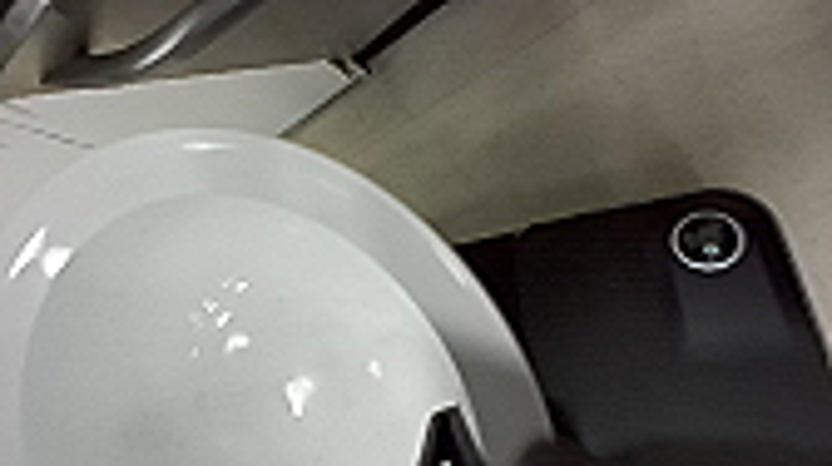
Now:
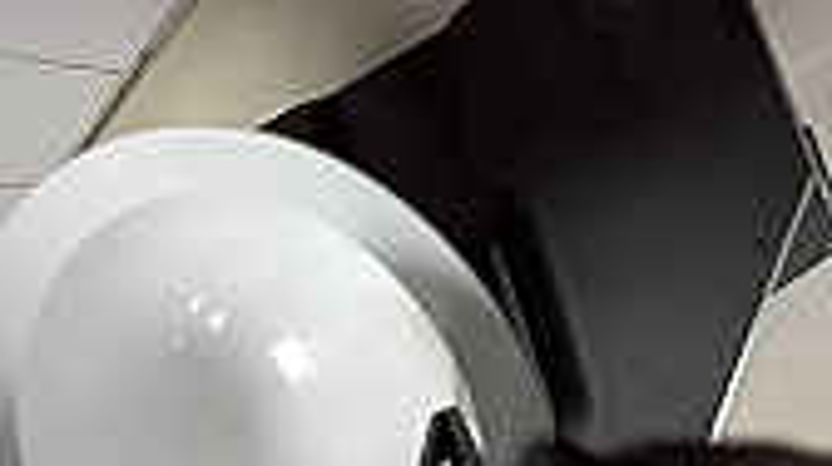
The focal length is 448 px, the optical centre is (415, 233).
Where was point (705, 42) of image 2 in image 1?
[763, 326]
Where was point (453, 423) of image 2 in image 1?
on the gripper
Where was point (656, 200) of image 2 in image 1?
out of view
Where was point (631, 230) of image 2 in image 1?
out of view
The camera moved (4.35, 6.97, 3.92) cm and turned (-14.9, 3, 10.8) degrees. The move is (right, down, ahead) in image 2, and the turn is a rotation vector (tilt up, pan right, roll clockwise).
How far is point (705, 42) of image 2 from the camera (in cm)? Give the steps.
Match in image 1: (763, 326)
Lens distortion: small
Corrected for the turn = (763, 326) rotated by (14.9, -3, -10.8) degrees = (727, 146)
Disparity in y = 146 − 42 = 104 px
Pixels from centre = 146 − 233 = -87 px
Depth = (focal length × move down − pixels from centre × move ahead) / disparity = (448 × 6.97 − (-87) × 3.92) / 104 = (3122.56 − (-341.04)) / 104 = 3463.6 / 104 = 33.3 cm
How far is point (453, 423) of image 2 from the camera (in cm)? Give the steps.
Match in image 1: it moves with the camera, so can't triangulate
Estimated depth ≈ 12.6 cm
